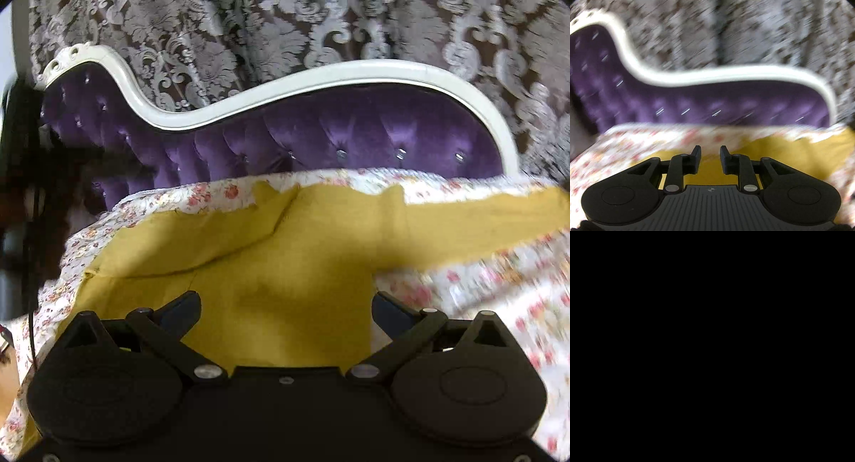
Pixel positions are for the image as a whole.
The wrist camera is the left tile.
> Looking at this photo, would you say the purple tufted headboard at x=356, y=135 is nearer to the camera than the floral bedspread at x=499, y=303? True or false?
False
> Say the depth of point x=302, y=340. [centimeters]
19.9 cm
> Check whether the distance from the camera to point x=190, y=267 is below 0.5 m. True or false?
True
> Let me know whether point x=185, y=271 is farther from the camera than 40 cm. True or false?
False
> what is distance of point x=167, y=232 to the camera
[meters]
0.387 m
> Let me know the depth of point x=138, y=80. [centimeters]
51.7 cm
